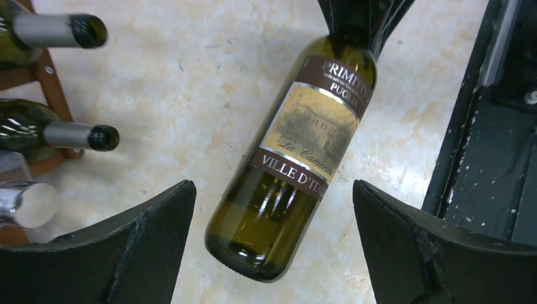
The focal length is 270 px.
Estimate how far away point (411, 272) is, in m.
0.087
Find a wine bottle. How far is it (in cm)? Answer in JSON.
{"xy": [275, 192], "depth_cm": 19.1}
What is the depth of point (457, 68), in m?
0.338
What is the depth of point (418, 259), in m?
0.083
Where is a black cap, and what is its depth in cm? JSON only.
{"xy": [103, 139], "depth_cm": 28.0}
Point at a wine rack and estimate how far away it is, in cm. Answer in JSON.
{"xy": [40, 72], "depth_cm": 31.2}
